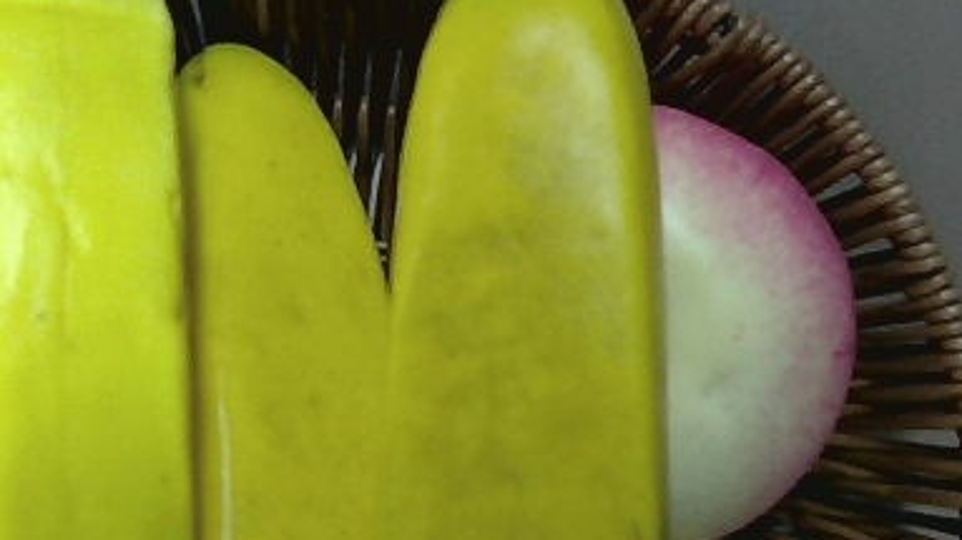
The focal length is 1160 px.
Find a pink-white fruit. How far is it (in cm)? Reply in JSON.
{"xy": [754, 264], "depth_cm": 18.1}
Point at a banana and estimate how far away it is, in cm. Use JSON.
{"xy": [64, 493], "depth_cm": 15.0}
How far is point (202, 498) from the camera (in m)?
0.162
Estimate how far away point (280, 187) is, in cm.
17.9
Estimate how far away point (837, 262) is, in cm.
19.6
